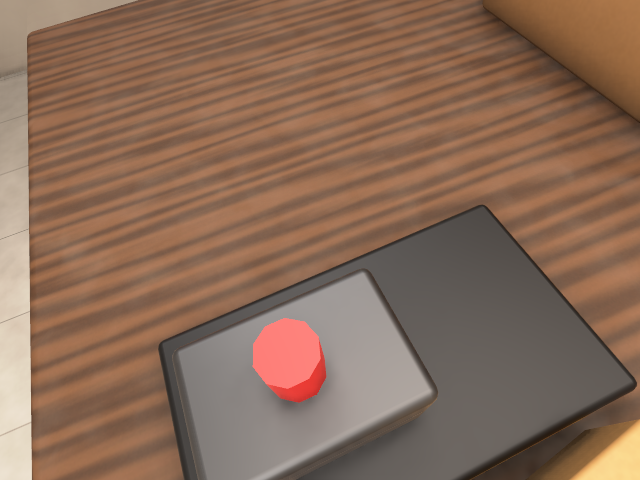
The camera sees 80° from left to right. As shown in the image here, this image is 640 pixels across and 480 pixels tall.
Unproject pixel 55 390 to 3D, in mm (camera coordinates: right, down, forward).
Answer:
(-199, 113, 288)

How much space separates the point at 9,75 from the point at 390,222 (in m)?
2.264

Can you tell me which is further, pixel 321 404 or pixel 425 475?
pixel 425 475

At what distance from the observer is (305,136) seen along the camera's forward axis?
40.7 centimetres

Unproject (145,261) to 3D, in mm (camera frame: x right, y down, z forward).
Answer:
(-156, 19, 341)

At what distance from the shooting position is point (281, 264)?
32.8 centimetres

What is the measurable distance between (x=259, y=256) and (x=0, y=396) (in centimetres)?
112.2

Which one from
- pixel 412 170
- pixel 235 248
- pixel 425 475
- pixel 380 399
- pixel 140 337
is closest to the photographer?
pixel 380 399

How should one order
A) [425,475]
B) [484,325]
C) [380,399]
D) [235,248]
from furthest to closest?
[235,248]
[484,325]
[425,475]
[380,399]

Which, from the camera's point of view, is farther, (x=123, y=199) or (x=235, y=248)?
(x=123, y=199)

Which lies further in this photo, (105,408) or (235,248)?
(235,248)

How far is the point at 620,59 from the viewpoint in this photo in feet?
1.204

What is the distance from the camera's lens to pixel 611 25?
363 millimetres

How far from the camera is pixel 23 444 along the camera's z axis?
947mm

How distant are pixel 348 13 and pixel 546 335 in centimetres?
47.6

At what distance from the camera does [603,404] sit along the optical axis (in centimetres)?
23.2

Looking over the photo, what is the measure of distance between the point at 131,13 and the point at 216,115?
0.966 ft

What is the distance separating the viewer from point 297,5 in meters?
0.548

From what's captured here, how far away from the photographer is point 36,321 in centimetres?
32.0

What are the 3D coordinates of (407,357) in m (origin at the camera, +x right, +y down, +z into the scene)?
(0.044, 0.059, 0.191)

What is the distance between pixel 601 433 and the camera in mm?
215

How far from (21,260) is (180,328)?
1271 mm

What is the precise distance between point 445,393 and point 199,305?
7.77 inches
